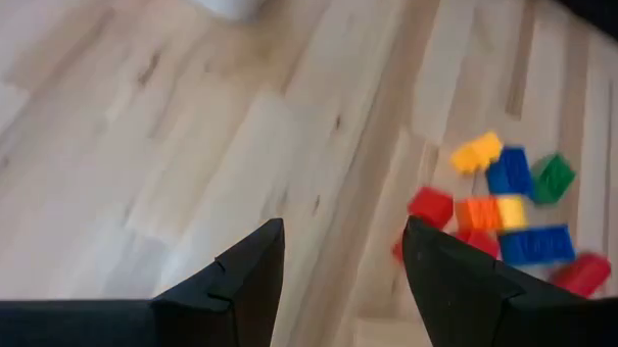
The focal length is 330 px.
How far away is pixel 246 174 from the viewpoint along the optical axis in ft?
0.832

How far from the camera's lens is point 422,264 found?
0.089 metres

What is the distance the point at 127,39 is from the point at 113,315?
27.7 centimetres

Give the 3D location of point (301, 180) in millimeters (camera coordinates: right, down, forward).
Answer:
(-6, 5, 265)

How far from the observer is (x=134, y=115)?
241mm

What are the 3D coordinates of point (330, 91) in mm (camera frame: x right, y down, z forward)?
(19, -74, 297)

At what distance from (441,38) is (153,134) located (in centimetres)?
30.7

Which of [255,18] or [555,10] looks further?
[555,10]

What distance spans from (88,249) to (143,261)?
0.034m

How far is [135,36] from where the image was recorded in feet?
0.847

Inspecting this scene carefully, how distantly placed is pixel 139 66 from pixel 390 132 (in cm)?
21.5

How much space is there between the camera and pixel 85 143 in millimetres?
226

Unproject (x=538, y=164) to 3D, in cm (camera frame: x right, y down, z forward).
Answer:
(23.8, -0.9, 33.7)

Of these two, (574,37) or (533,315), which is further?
(574,37)

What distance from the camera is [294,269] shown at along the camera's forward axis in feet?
0.801

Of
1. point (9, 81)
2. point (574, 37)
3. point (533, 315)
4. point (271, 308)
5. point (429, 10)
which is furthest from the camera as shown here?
point (574, 37)

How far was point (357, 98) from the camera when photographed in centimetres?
30.4

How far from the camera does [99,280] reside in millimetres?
206

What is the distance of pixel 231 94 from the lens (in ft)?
0.880

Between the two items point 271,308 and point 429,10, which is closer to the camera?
point 271,308

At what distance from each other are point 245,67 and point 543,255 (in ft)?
1.013

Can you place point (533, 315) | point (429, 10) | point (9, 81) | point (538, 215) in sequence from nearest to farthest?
point (533, 315) < point (9, 81) < point (538, 215) < point (429, 10)

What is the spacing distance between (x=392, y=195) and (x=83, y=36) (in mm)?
272
